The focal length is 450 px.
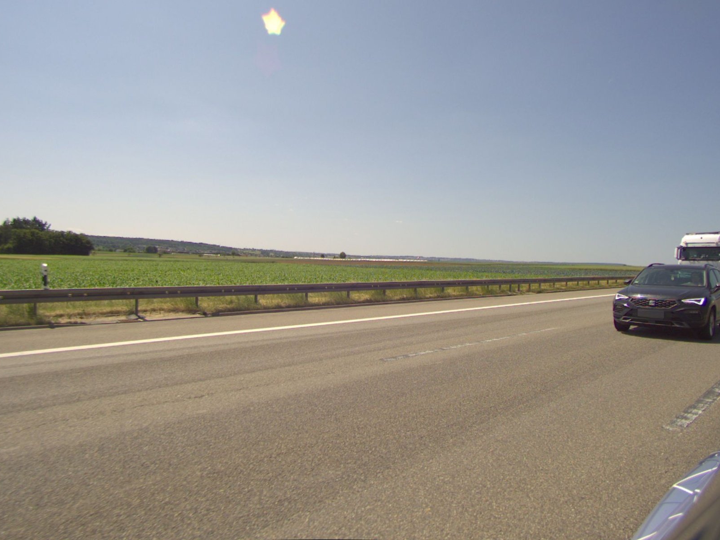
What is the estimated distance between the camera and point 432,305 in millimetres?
16922

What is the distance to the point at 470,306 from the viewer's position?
1661 cm

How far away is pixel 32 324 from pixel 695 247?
39.3m

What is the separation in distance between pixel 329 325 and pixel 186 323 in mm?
3547

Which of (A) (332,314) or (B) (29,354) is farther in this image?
(A) (332,314)

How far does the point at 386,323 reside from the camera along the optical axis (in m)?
11.5

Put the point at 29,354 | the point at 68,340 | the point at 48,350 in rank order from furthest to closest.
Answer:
the point at 68,340 > the point at 48,350 > the point at 29,354

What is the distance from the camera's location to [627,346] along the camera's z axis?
882 centimetres

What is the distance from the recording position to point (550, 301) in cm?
1969

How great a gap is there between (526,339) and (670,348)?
2.42 m

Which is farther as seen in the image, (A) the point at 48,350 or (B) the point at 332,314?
(B) the point at 332,314

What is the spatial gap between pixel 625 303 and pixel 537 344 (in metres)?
3.50

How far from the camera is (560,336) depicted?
9.90 m

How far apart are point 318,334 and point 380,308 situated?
6.32m

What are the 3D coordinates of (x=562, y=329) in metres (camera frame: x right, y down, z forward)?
(4.77, 1.35, 10.94)

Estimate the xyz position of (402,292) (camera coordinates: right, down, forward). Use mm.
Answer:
(1799, 901, 19259)

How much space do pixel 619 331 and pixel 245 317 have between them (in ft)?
30.5

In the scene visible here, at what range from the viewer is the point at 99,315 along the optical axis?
36.9 feet

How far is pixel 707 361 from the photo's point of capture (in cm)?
759

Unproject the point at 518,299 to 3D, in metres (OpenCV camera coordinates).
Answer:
(7.05, 1.24, 20.60)

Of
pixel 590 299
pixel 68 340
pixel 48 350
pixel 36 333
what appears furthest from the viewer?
pixel 590 299

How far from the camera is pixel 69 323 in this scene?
9.88 metres

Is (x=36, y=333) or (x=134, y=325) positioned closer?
(x=36, y=333)
